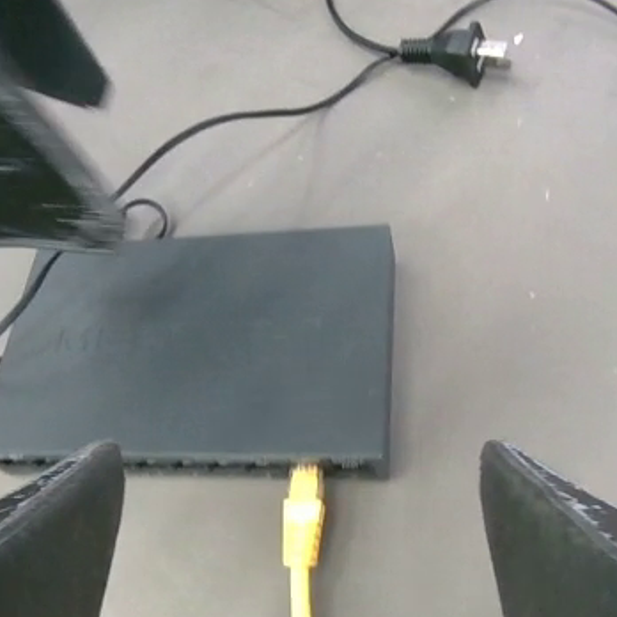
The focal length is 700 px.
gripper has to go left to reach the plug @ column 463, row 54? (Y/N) N.
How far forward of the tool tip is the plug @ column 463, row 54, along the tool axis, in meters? About 0.239 m.
